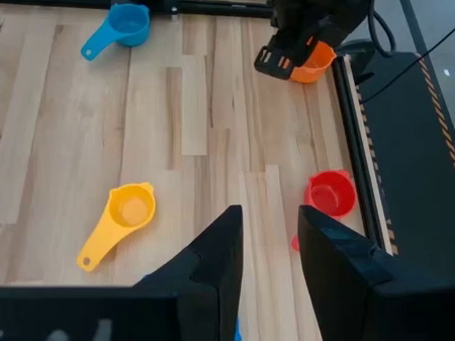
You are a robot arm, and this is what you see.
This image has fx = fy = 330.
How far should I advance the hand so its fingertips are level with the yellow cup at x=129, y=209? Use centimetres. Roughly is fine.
Approximately 33cm.
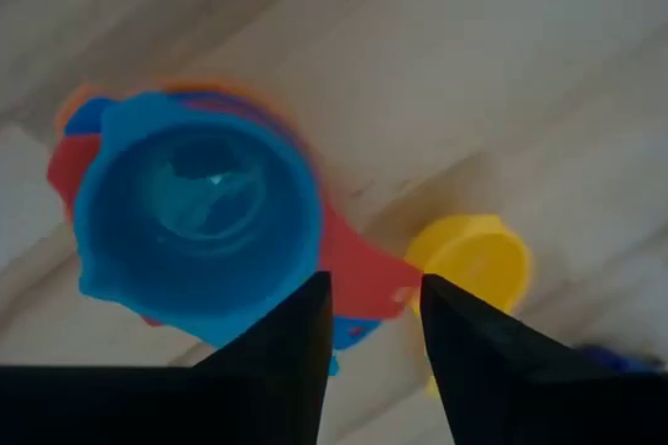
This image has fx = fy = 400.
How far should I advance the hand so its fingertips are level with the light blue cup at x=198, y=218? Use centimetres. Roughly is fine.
Approximately 6cm.
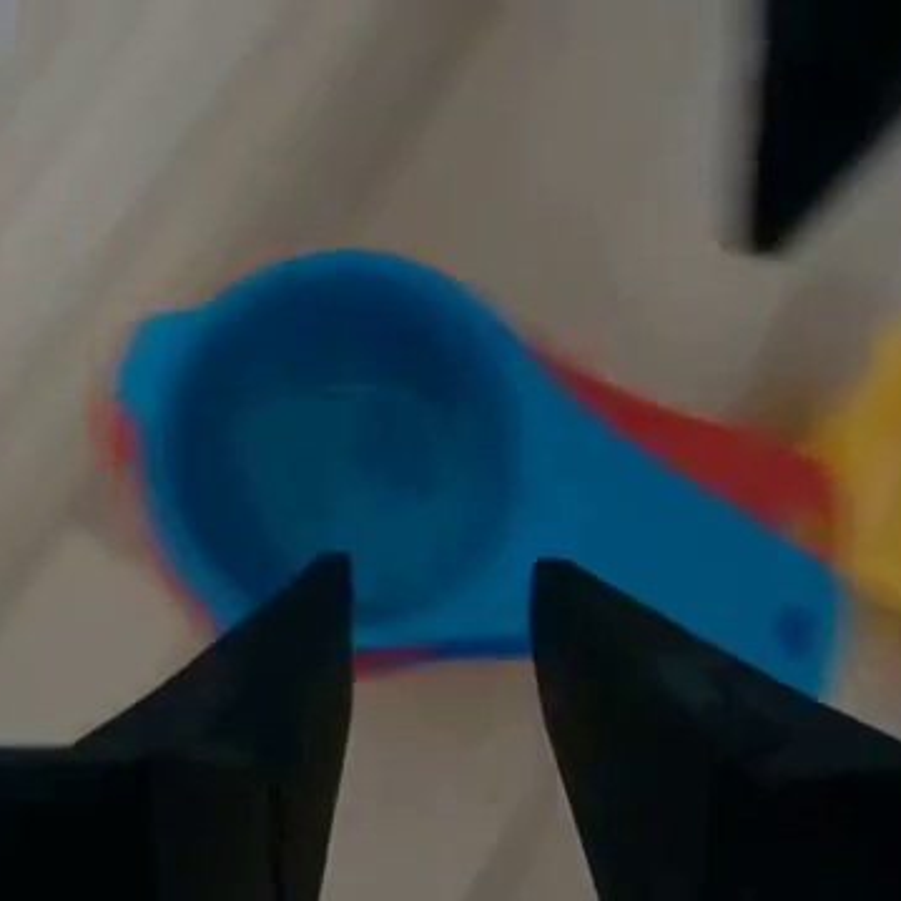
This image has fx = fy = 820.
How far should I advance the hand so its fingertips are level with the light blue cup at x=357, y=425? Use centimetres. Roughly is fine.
Approximately 6cm.
